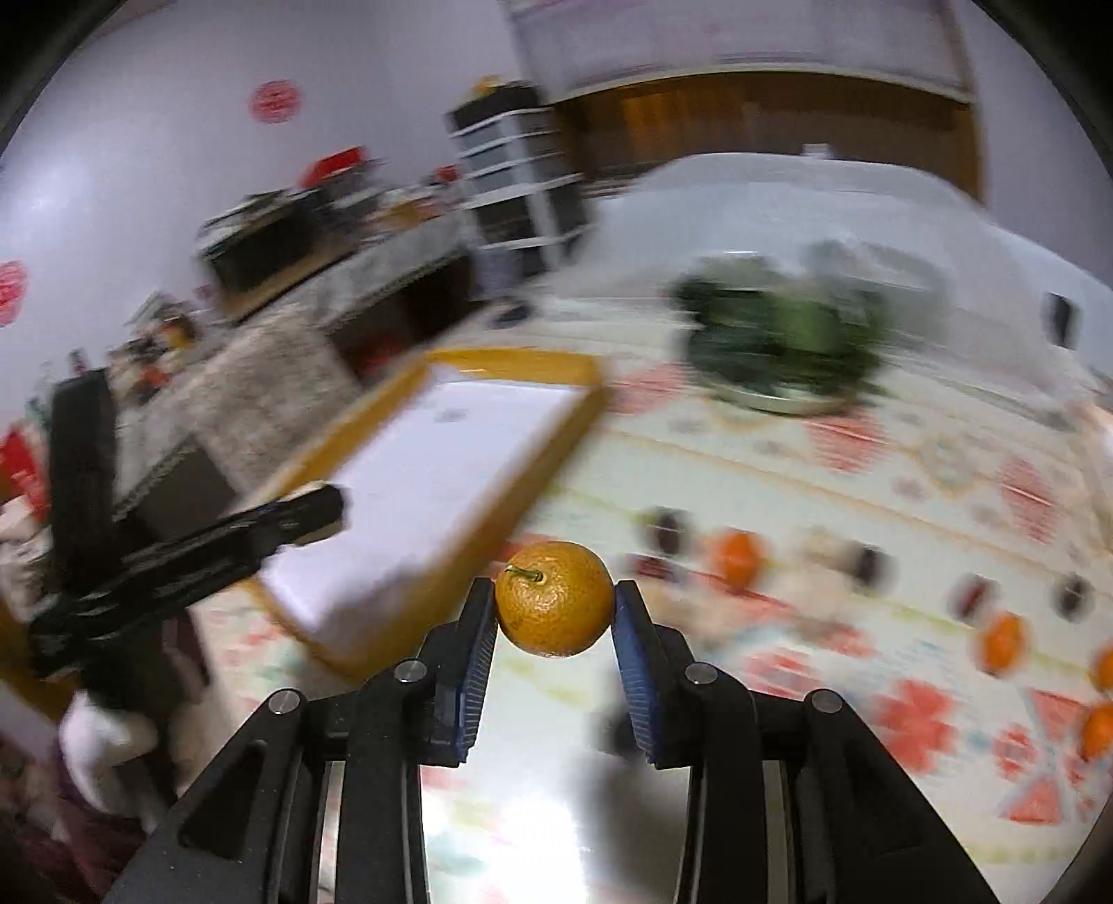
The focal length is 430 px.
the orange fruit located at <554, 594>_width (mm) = 32
